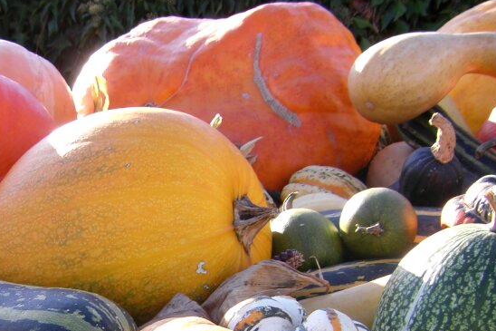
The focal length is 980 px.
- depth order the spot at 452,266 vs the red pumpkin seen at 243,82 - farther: the red pumpkin seen at 243,82
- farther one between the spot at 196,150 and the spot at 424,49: the spot at 424,49
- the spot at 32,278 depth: 97cm
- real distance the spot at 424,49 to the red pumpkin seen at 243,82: 27cm
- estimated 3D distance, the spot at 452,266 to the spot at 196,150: 28cm
